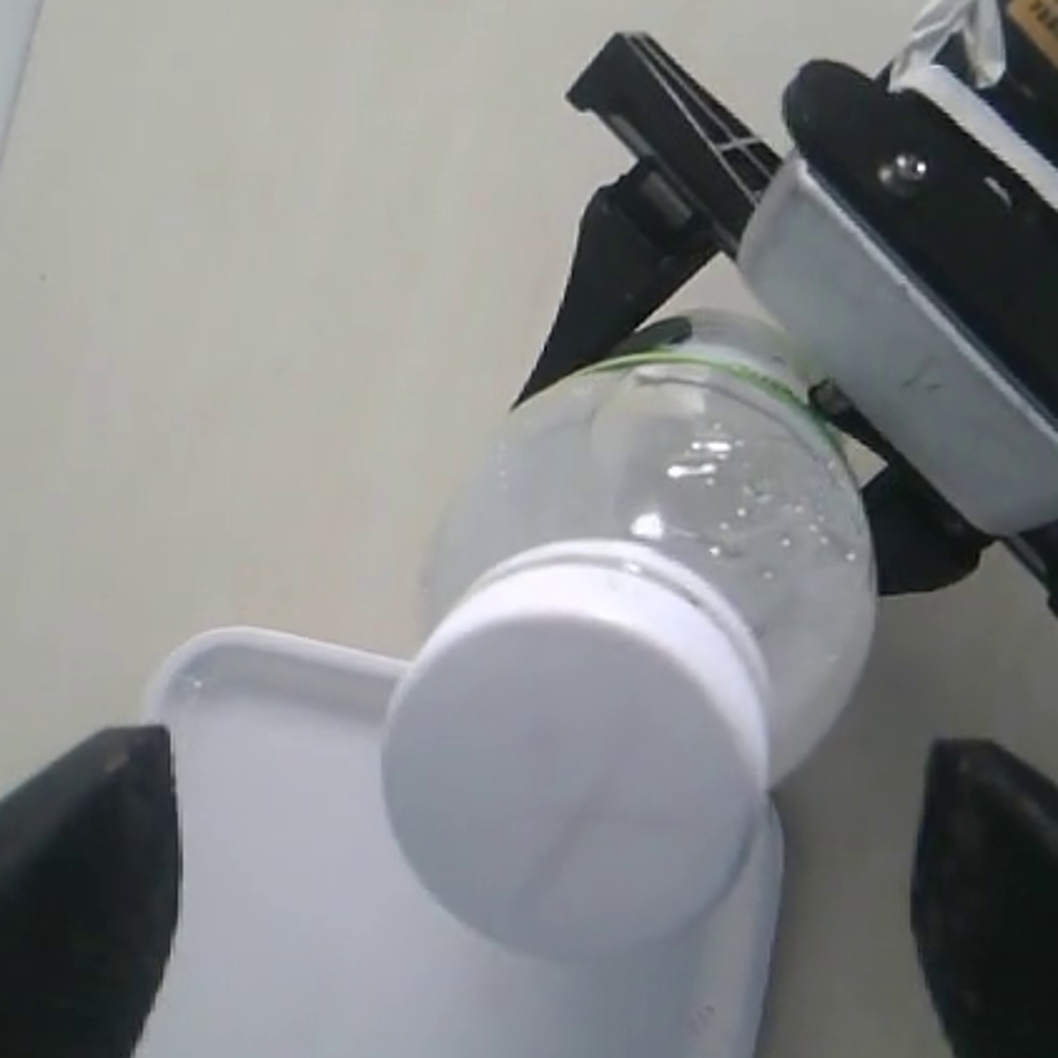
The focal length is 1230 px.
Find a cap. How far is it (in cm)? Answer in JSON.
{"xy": [577, 733], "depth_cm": 12.2}
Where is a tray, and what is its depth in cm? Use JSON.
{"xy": [332, 1014], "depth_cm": 35.2}
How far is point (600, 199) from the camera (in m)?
0.275
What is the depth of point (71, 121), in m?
0.429
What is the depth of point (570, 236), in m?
0.374
